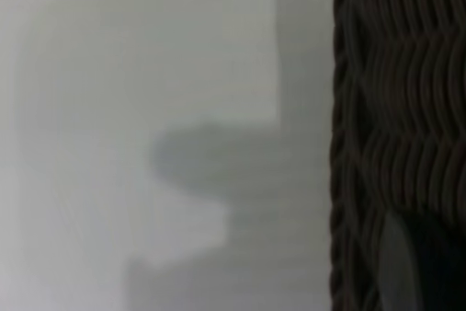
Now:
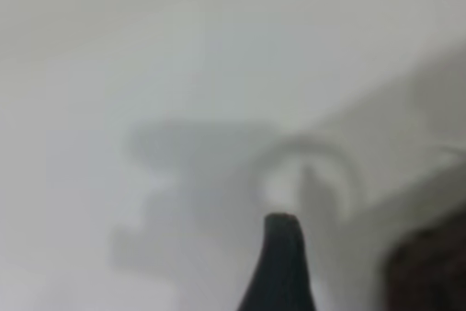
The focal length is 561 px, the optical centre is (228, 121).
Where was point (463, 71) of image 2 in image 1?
out of view
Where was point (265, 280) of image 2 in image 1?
on the gripper
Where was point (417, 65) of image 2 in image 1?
out of view
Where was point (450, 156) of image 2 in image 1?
out of view
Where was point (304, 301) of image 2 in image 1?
on the gripper
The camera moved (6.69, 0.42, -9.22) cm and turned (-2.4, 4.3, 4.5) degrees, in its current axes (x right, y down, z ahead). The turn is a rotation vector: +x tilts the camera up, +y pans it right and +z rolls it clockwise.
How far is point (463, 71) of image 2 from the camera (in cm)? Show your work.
Match in image 1: out of view, so can't triangulate
Estimated depth: about 37.7 cm
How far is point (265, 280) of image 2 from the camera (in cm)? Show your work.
Match in image 1: it moves with the camera, so can't triangulate
Estimated depth: about 9.7 cm
